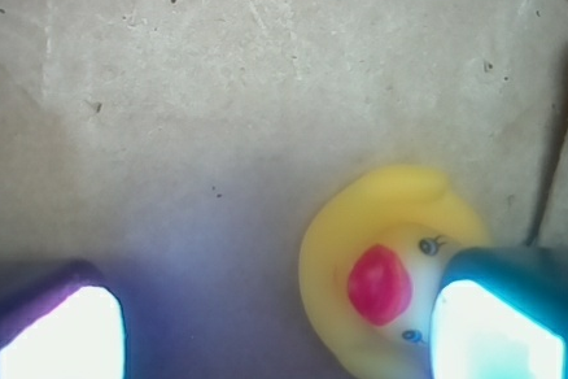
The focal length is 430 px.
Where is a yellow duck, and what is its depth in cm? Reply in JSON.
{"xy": [378, 248], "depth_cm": 7.0}
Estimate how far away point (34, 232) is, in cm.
7.4
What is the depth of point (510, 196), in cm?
7.3
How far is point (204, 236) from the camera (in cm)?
7.4
